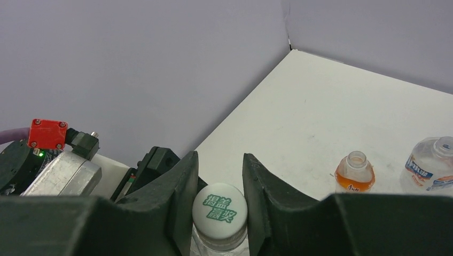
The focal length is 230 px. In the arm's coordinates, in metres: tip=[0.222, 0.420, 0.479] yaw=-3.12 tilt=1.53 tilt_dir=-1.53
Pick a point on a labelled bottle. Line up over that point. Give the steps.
Labelled bottle: pixel (354, 173)
Spot straight below the gripper: below the image
Error right in the image ≈ 0.121 m
Error up in the image ≈ 0.094 m
Image right, in the arm's axes = (cos(yaw), sin(yaw)) = (cos(-3.12), sin(-3.12)) = (-1.000, -0.022)
Image up, in the arm's axes = (-sin(yaw), cos(yaw)) = (0.022, -1.000)
Move = error right × image right + error up × image up = 0.121 × (-1.000, -0.022) + 0.094 × (0.022, -1.000) = (-0.119, -0.097) m
Goal = tip + move = (0.222, 0.420) + (-0.119, -0.097) = (0.103, 0.323) m
Distance to move = √((-0.119)² + (-0.097)²) = 0.154 m
Lined up already (within 0.02 m)? 0.154 ≥ 0.02, so no
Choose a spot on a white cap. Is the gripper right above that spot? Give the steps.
White cap: pixel (219, 209)
Spot straight below the gripper: below the image
Error right in the image ≈ 0.005 m
Error up in the image ≈ -0.039 m (as if seen from straight overhead; perspective puts the point's pixel above the landing spot)
Image right, in the arm's axes = (cos(yaw), sin(yaw)) = (cos(-3.12), sin(-3.12)) = (-1.000, -0.022)
Image up, in the arm's axes = (-sin(yaw), cos(yaw)) = (0.022, -1.000)
Move = error right × image right + error up × image up = 0.005 × (-1.000, -0.022) + (-0.039) × (0.022, -1.000) = (-0.006, 0.039) m
Goal = tip + move = (0.222, 0.420) + (-0.006, 0.039) = (0.216, 0.459) m
Distance to move = √((-0.006)² + 0.039²) = 0.039 m
Lined up (within 0.02 m)? 0.039 ≥ 0.02, so no
